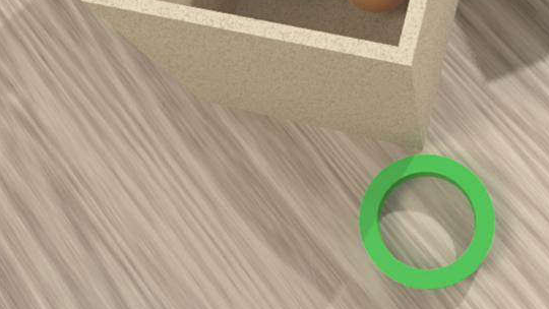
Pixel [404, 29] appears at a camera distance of 39.1 cm.
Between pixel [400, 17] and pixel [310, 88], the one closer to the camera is pixel [310, 88].
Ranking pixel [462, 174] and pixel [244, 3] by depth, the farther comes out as pixel [244, 3].
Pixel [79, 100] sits 67.5 cm from the camera.
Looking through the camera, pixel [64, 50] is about 69.0 cm away.
